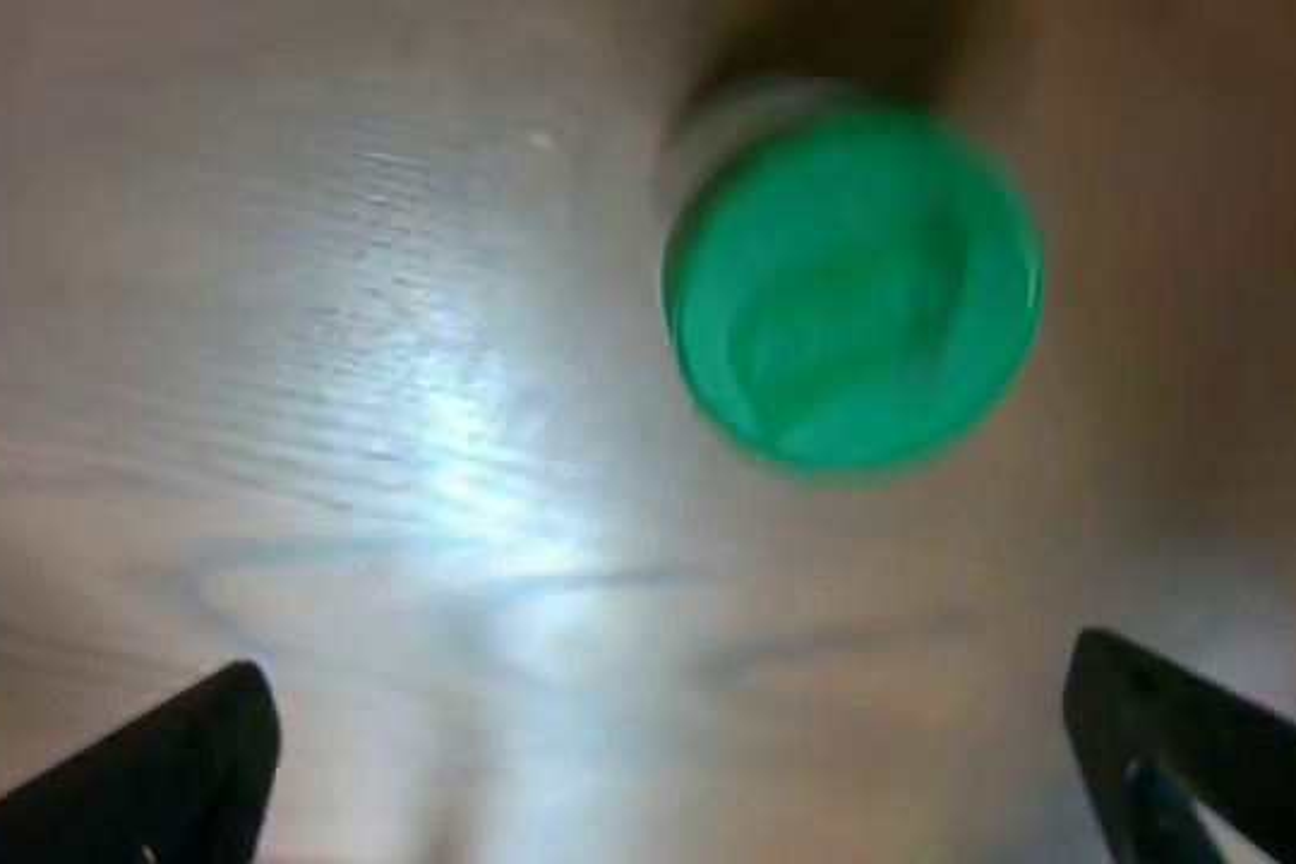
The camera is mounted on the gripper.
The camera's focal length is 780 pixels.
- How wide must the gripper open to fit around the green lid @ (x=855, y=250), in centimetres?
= 6.2
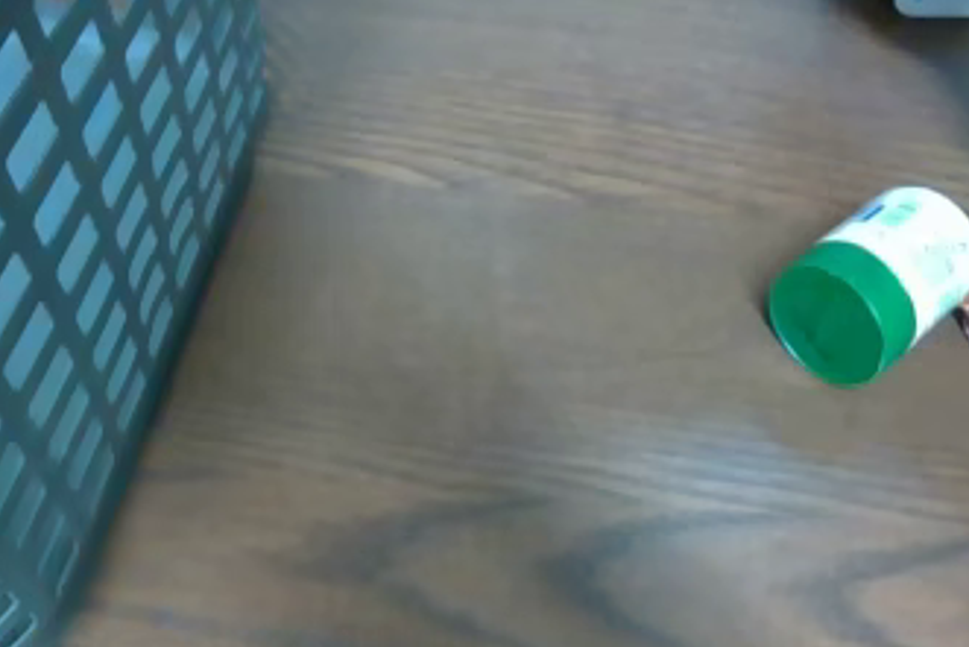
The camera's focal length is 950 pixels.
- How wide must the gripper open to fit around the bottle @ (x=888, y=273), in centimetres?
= 6.2
